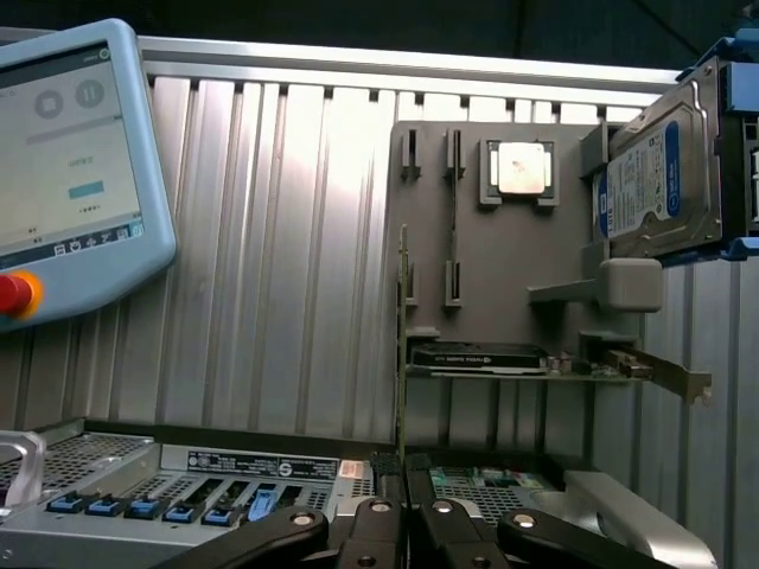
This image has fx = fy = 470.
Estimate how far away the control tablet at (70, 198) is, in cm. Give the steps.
True size ≈ 22.7 cm
Edge pixels: (40, 37), (92, 309)
Size in the image = sqrt((92 - 40)^2 + (309 - 37)^2) = 277 px
Distance = focal length * true size / size in the image = 470 * 22.7 / 277 = 38.5 cm
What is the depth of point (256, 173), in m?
0.404
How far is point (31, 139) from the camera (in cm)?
37.3
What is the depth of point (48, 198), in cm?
36.8
